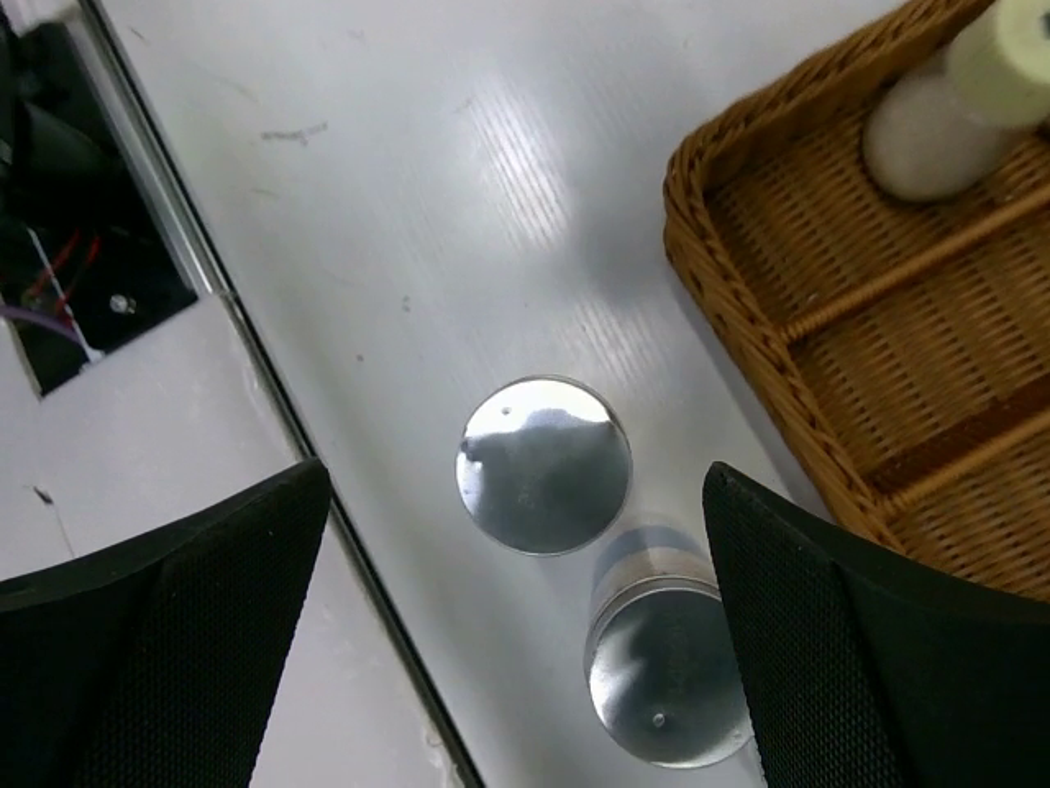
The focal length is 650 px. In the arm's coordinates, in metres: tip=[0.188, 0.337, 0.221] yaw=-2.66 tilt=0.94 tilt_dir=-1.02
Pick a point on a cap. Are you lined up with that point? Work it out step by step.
Cap: at (1001, 56)
Spot straight below the gripper: (541, 462)
Error right in the image ≈ 0.164 m
Error up in the image ≈ 0.145 m
Image right, in the arm's axes = (cos(yaw), sin(yaw)) = (cos(-2.66), sin(-2.66)) = (-0.886, -0.463)
Image up, in the arm's axes = (-sin(yaw), cos(yaw)) = (0.463, -0.886)
Move = error right × image right + error up × image up = 0.164 × (-0.886, -0.463) + 0.145 × (0.463, -0.886) = (-0.078, -0.204) m
New position = tip + move = (0.188, 0.337) + (-0.078, -0.204) = (0.110, 0.133) m
Length of the move = √((-0.078)² + (-0.204)²) = 0.218 m
Lined up (within 0.02 m)? 0.218 ≥ 0.02, so no
